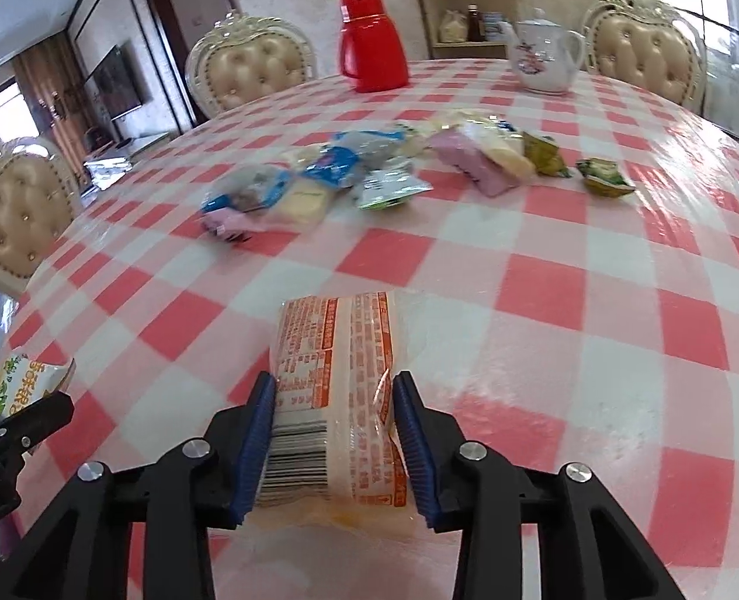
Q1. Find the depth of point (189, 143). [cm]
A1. about 68.4 cm

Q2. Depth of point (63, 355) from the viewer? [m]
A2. about 0.229 m

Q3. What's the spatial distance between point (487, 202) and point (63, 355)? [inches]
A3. about 15.5 in

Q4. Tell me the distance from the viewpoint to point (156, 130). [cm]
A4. about 275.5 cm

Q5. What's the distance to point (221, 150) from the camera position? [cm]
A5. about 55.6 cm

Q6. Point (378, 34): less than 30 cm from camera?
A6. no

